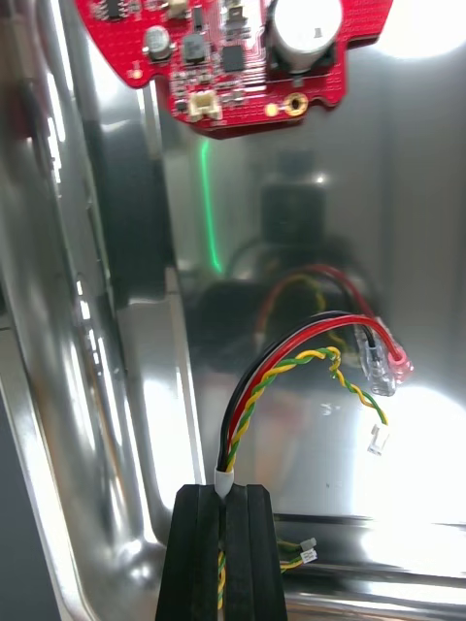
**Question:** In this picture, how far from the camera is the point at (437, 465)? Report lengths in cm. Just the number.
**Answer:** 14.0

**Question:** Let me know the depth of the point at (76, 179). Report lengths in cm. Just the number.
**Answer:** 13.3

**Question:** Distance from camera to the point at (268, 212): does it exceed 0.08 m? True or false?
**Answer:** True

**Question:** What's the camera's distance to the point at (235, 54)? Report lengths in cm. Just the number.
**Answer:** 10.5

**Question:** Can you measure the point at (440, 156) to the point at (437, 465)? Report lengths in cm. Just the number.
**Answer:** 10.7

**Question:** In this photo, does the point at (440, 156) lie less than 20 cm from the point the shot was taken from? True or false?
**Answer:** True

